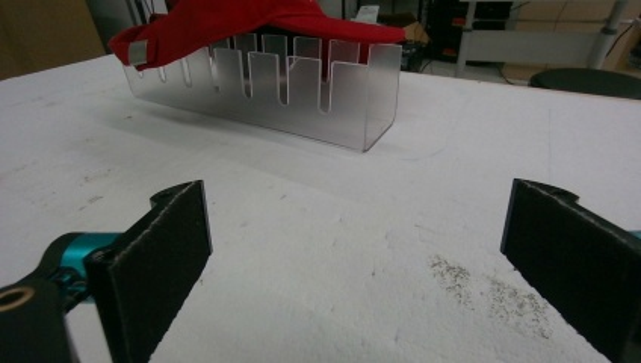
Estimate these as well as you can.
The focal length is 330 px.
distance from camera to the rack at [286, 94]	0.258 meters
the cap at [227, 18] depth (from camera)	0.249 meters
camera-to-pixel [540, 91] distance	0.340 meters
